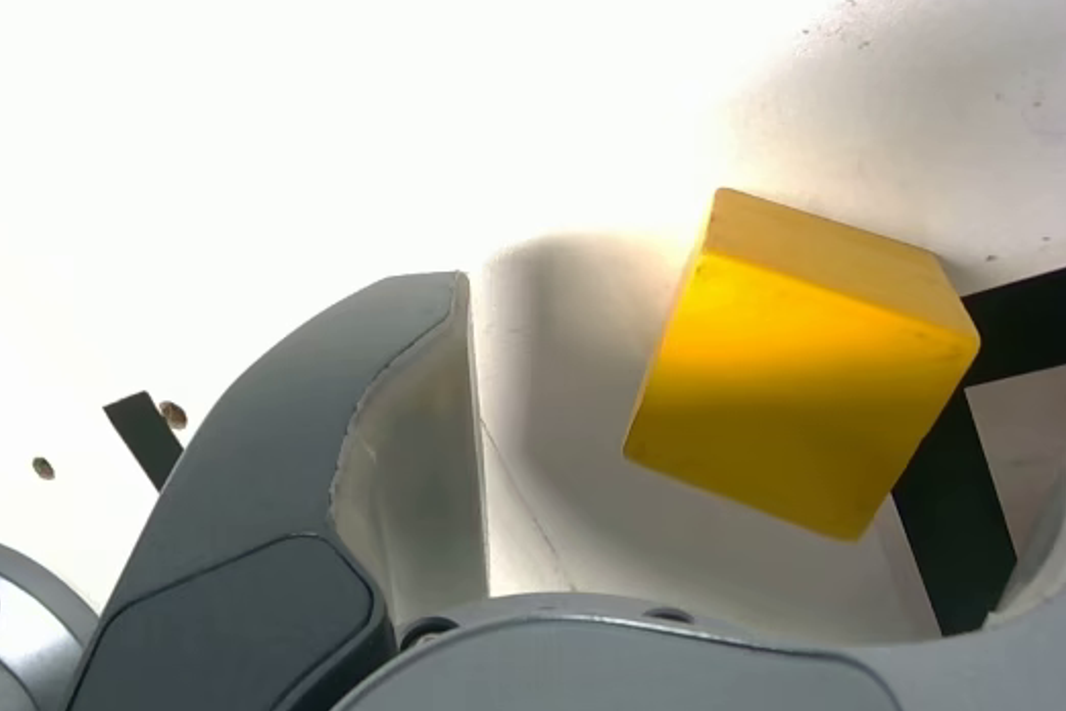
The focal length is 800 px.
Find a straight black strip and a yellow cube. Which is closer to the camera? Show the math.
Straight black strip: at (944, 495), depth ≈ 16.1 cm
Yellow cube: at (817, 348), depth ≈ 11.8 cm
Comparison: 11.8 < 16.1
Closer: yellow cube
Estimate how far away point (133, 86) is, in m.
0.184
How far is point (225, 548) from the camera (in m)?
0.075
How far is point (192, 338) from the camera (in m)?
0.211
